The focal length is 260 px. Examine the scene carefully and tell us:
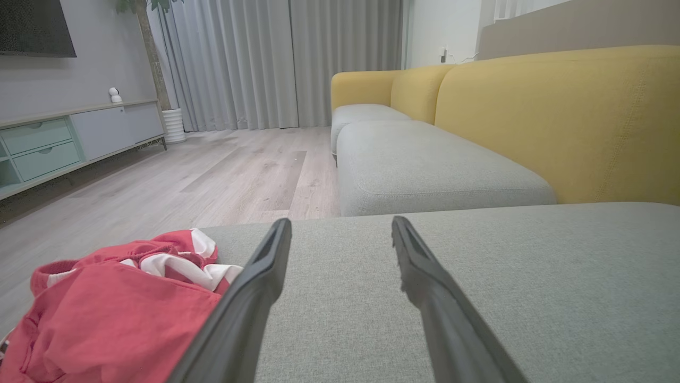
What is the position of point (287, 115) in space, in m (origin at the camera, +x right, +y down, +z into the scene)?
(-0.751, -1.246, 3.705)

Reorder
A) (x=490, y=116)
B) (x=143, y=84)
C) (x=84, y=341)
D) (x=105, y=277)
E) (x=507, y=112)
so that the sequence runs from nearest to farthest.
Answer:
1. (x=84, y=341)
2. (x=105, y=277)
3. (x=507, y=112)
4. (x=490, y=116)
5. (x=143, y=84)

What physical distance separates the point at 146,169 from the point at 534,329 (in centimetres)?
258.1

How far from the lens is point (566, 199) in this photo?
69.4cm

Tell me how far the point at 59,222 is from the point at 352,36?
3476mm

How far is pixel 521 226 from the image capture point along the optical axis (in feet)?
1.322

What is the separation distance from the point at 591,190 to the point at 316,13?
11.855ft

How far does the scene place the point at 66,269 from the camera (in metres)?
0.247

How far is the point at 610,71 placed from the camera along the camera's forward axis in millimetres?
580

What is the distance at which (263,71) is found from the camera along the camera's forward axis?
3435 millimetres

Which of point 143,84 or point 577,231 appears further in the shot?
point 143,84

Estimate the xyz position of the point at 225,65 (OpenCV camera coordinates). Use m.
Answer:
(-1.521, -1.835, 3.409)

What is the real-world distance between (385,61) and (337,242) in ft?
12.244

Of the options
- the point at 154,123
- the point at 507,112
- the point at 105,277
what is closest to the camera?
the point at 105,277

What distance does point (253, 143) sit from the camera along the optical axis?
111.30 inches

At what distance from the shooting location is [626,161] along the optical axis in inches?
22.54

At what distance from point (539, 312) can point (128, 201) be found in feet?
6.316

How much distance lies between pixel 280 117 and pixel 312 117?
446 mm

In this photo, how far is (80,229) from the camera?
1.214 metres

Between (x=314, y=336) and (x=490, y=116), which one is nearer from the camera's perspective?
(x=314, y=336)

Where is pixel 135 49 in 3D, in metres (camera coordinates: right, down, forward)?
(-2.210, -1.660, 2.699)

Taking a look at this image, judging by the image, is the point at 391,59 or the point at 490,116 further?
the point at 391,59

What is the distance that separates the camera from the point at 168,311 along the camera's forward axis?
22.0 centimetres
